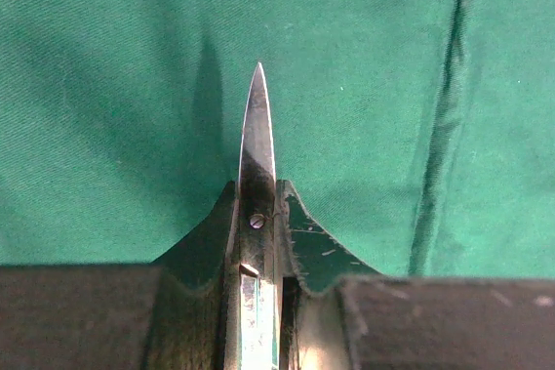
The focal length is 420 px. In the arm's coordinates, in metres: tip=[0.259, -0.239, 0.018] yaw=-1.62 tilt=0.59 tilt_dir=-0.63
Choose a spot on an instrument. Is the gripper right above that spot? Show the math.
Instrument: pixel (259, 297)
Going straight down, the gripper lands at: (257, 187)
Gap right in the picture ≈ -0.012 m
Gap up in the picture ≈ -0.013 m
Picture right, in the arm's axes = (cos(yaw), sin(yaw)) = (cos(-1.62), sin(-1.62)) = (-0.049, -0.999)
Picture up, in the arm's axes = (-sin(yaw), cos(yaw)) = (0.999, -0.049)
Move = gap right * picture right + gap up * picture up = -0.012 * (-0.049, -0.999) + (-0.013) * (0.999, -0.049) = (-0.012, 0.013) m
Goal = tip + move = (0.259, -0.239) + (-0.012, 0.013) = (0.247, -0.226) m
Distance to move = sqrt((-0.012)^2 + 0.013^2) = 0.018 m
Lined up (within 0.02 m)? 0.018 < 0.02, so yes
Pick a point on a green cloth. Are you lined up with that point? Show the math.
Green cloth: pixel (67, 25)
Going straight down, the gripper lands at: (257, 187)
Gap right in the picture ≈ -0.054 m
Gap up in the picture ≈ 0.059 m
Picture right, in the arm's axes = (cos(yaw), sin(yaw)) = (cos(-1.62), sin(-1.62)) = (-0.049, -0.999)
Picture up, in the arm's axes = (-sin(yaw), cos(yaw)) = (0.999, -0.049)
Move = gap right * picture right + gap up * picture up = -0.054 * (-0.049, -0.999) + 0.059 * (0.999, -0.049) = (0.062, 0.051) m
Goal = tip + move = (0.259, -0.239) + (0.062, 0.051) = (0.321, -0.188) m
Distance to move = sqrt(0.062^2 + 0.051^2) = 0.080 m
Lined up (within 0.02 m)? 0.080 >= 0.02, so no
